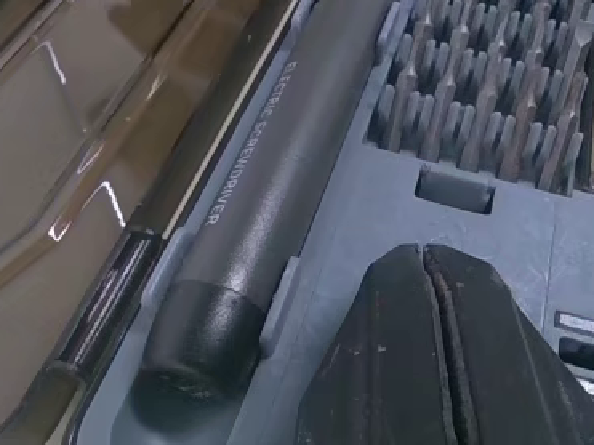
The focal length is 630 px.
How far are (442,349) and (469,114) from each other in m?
0.070

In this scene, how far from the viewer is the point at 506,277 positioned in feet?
0.344

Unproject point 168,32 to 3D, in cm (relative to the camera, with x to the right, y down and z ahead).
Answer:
(-3.1, -4.7, 15.9)

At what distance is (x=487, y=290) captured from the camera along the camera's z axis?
3.05 inches

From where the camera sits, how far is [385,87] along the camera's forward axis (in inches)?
5.17

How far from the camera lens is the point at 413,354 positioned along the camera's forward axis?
65 millimetres

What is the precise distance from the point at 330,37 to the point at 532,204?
0.179 ft

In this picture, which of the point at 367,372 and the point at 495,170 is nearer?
the point at 367,372

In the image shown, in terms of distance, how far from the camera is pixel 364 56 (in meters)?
0.134

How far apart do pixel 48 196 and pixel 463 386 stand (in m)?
0.097

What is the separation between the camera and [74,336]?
4.03 inches

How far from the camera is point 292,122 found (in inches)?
4.65

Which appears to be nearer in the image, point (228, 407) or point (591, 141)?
point (228, 407)

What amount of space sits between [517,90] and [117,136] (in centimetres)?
8.5

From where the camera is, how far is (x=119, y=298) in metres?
0.107

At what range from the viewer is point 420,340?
0.067 meters

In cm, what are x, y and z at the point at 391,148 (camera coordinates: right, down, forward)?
(1.9, -1.5, 12.3)

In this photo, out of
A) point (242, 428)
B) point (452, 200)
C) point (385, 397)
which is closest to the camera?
point (385, 397)

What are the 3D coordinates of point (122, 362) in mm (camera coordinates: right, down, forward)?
(-27, 22, 101)

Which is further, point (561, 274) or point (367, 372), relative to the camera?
point (561, 274)

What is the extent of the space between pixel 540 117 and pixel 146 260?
0.269 ft

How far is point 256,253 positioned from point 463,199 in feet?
0.136

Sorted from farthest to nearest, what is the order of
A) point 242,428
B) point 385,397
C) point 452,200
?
point 452,200 > point 242,428 > point 385,397
